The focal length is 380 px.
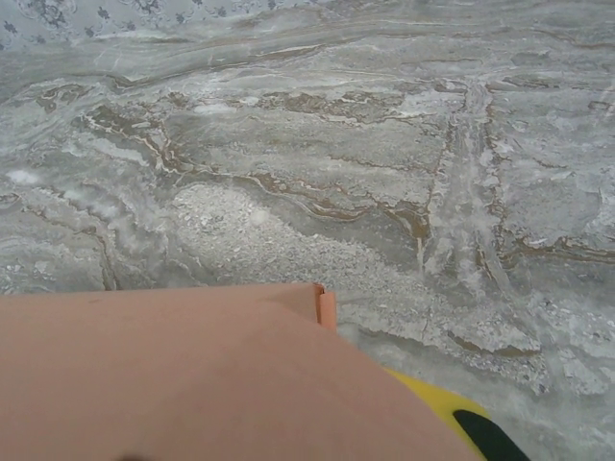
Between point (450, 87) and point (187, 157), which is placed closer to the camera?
point (187, 157)

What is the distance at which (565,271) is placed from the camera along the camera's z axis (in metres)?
0.191

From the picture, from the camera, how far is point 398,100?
0.985 ft

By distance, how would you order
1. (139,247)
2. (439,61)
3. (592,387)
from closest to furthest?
1. (592,387)
2. (139,247)
3. (439,61)

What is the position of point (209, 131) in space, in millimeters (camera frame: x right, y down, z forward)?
(-80, -80, 301)

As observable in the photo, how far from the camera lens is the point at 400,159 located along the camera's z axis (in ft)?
0.840

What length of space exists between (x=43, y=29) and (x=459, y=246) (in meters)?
0.549

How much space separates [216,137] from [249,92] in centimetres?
6.5

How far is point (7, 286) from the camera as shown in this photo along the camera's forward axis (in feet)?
0.731

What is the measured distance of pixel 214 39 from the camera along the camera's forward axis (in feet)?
1.336

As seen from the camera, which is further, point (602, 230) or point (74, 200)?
point (74, 200)

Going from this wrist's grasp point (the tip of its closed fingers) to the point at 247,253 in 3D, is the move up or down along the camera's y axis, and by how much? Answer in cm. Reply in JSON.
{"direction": "up", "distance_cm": 2.2}

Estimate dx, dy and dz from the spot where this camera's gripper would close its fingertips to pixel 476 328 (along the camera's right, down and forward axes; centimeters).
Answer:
(7.8, 1.1, 8.4)

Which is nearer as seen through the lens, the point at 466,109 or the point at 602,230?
the point at 602,230

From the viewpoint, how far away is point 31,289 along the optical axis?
0.219 m

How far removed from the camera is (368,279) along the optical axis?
200 millimetres

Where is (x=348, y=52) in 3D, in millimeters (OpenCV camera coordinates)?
(38, -172, 359)

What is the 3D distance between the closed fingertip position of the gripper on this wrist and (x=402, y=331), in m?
0.099

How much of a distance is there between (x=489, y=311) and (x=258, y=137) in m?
0.199

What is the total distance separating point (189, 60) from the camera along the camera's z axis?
384mm

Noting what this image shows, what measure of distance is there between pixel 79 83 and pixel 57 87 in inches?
0.86

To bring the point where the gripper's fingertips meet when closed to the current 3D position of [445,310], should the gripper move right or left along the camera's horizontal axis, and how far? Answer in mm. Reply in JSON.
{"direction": "right", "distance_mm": 66}

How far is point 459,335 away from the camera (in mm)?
176

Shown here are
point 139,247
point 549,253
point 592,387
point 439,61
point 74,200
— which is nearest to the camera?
point 592,387

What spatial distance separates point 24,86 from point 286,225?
1.155ft

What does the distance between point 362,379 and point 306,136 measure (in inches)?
9.09

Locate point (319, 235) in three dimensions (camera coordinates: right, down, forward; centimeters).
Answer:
(0.6, 0.3, 22.2)
